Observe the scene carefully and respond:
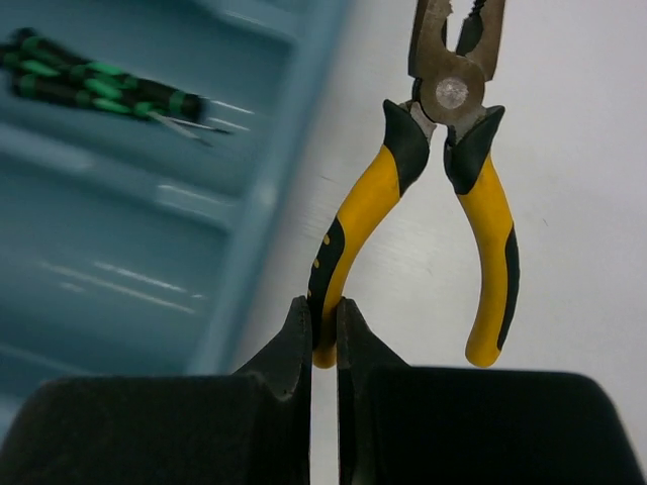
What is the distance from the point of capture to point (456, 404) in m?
0.032

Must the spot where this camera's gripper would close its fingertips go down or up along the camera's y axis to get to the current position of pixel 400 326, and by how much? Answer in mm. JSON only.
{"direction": "down", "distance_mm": 35}

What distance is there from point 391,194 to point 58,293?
0.813 feet

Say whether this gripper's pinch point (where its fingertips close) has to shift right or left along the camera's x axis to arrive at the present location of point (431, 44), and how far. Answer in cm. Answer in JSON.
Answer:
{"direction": "right", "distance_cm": 2.9}

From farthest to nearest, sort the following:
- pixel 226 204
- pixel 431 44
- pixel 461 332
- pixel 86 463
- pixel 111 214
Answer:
pixel 461 332
pixel 111 214
pixel 226 204
pixel 431 44
pixel 86 463

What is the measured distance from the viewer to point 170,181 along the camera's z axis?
226 mm

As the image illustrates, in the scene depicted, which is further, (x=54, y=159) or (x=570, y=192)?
(x=570, y=192)

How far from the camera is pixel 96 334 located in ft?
0.827

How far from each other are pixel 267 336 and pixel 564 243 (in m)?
0.228

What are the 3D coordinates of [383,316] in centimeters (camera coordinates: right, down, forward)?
(3.9, 5.1, 28.2)

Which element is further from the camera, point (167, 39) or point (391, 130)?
point (167, 39)

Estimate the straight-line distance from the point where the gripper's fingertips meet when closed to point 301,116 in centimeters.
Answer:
10.3

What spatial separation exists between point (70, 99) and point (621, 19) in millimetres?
415

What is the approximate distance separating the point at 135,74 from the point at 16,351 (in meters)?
0.192

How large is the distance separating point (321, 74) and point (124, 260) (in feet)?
0.578

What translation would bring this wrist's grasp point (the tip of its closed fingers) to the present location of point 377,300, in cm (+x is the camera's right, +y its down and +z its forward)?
(3.7, 1.6, 13.4)

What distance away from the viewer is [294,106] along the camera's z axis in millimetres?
251

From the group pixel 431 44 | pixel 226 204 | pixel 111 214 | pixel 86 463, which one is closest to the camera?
pixel 86 463

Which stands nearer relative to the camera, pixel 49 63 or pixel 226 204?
pixel 226 204

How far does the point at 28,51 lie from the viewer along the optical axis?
0.873ft

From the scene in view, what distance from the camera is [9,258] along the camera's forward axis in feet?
0.861

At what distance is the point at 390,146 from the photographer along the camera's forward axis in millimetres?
115

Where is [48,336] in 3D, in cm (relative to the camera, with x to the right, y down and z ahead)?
(-17.2, 5.6, 24.1)

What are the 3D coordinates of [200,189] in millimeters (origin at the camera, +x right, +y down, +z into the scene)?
(-75, -33, 232)

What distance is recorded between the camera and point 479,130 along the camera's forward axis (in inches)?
4.36

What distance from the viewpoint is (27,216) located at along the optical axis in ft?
0.869

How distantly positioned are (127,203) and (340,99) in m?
0.164
